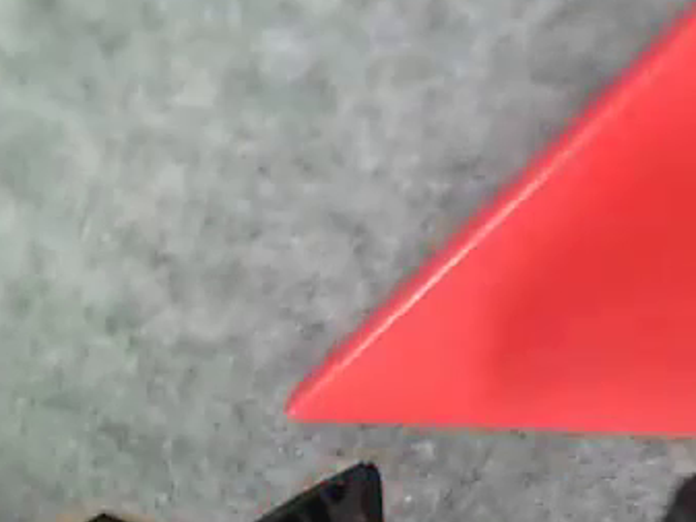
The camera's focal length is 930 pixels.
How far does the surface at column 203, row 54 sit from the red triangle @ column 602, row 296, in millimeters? 64 mm.
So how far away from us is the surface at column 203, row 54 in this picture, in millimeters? 131 mm.
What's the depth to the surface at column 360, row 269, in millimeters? 142 mm.
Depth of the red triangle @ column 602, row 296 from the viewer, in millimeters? 131 mm.
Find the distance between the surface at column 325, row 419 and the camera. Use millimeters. 152 mm.
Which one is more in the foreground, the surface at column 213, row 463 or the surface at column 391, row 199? The surface at column 391, row 199.
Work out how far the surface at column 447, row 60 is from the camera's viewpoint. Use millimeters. 123 mm.
